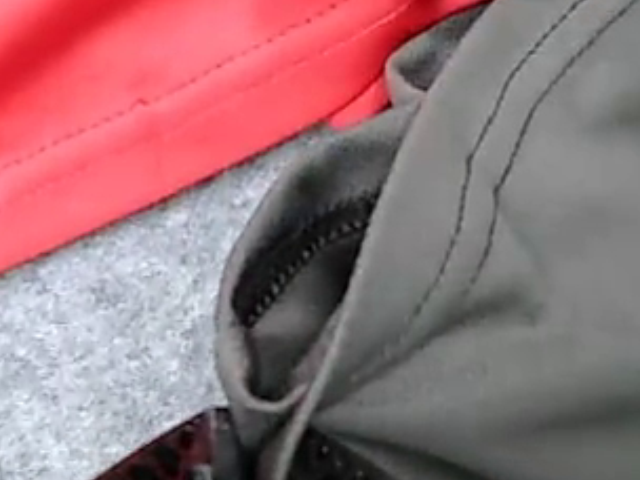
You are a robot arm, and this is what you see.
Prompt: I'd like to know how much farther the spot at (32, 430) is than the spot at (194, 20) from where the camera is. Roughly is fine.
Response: 1 inch

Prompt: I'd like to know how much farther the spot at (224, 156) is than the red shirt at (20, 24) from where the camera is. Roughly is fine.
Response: 1 inch

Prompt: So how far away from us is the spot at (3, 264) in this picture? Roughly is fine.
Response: 7 inches

